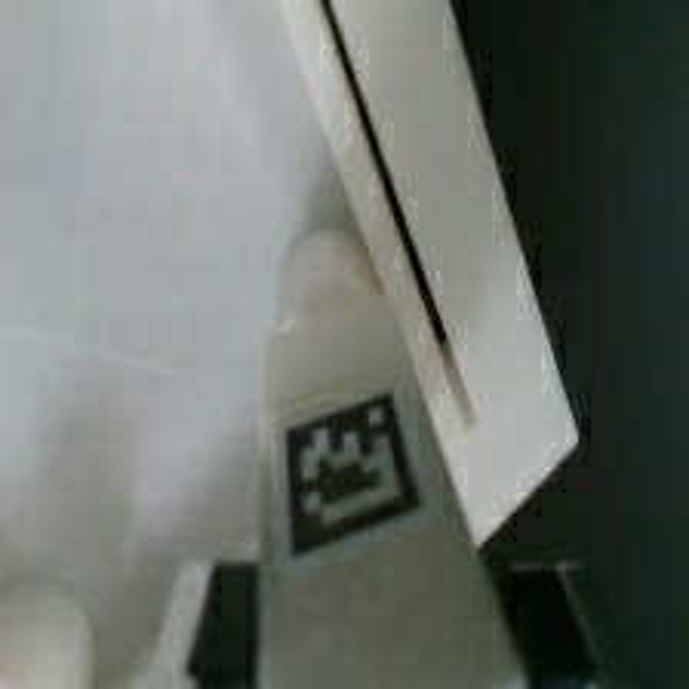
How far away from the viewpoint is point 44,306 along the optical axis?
137 millimetres

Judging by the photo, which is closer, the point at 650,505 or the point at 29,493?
the point at 29,493

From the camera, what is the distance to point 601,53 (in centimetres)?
13.4

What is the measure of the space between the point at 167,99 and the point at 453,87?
73mm

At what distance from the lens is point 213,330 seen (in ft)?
0.469

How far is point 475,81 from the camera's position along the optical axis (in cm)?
13.3

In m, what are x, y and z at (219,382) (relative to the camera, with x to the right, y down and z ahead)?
(-0.039, 0.007, 0.147)

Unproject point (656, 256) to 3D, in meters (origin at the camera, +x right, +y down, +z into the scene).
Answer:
(0.094, -0.014, 0.150)

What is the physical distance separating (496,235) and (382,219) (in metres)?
0.027

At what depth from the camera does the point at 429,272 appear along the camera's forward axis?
0.382 ft

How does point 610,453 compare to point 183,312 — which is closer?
point 183,312

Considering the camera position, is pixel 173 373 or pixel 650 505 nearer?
pixel 173 373

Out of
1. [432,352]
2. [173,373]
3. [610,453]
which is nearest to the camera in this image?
[432,352]

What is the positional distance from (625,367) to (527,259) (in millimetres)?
42

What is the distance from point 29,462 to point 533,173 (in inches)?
6.23

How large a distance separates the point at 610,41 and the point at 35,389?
0.566ft

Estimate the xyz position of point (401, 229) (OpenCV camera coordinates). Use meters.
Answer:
(0.013, -0.015, 0.118)

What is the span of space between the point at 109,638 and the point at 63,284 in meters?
0.073

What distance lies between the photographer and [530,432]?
0.423 ft

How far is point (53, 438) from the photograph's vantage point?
5.79 inches

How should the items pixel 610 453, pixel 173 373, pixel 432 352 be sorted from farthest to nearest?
pixel 610 453 → pixel 173 373 → pixel 432 352

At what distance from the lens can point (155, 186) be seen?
0.132 m

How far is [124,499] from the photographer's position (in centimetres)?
15.4
